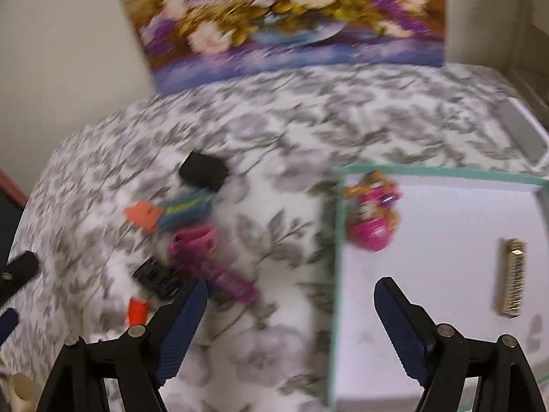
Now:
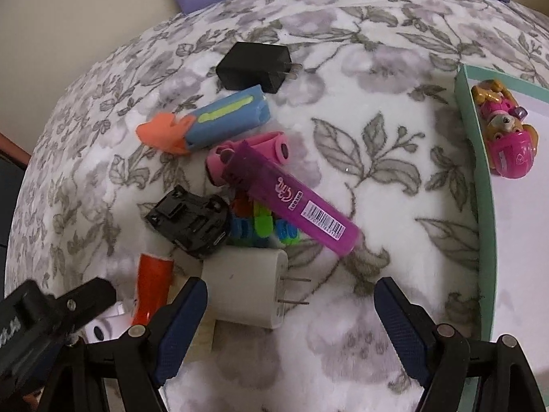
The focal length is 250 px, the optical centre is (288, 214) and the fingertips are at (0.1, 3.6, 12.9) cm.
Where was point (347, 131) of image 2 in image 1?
[259, 223]
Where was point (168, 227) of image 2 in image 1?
[147, 282]
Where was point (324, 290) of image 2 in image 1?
[236, 325]
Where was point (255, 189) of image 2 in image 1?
[192, 267]
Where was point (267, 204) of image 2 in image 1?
[200, 275]
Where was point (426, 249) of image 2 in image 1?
[303, 302]
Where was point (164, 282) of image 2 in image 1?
[144, 314]
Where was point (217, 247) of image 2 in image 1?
[174, 296]
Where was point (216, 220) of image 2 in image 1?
[174, 280]
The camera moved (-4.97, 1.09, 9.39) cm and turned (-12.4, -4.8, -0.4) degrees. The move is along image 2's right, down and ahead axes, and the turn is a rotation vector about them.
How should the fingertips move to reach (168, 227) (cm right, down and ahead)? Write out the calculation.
Match in image 1: (147, 282)
Lens distortion: too large to triangulate
Estimated depth ≈ 14.2 cm
Right of the camera ≈ -7.5 cm
Down from the camera ≈ 0.8 cm
Offset = (right, down, depth) − fingertips = (-7.5, 0.8, 14.2) − (0.1, 3.6, 12.9) = (-7.6, -2.8, 1.3) cm
Would the fingertips close on that exact spot? no
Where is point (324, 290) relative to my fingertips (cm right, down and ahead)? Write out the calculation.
Match in image 1: (236, 325)
Lens distortion: too large to triangulate
Estimated depth ≈ 13.5 cm
Right of the camera ≈ 2.0 cm
Down from the camera ≈ 4.3 cm
Offset = (right, down, depth) − fingertips = (2.0, 4.3, 13.5) − (0.1, 3.6, 12.9) = (1.9, 0.7, 0.6) cm
Would the fingertips close on that exact spot? yes
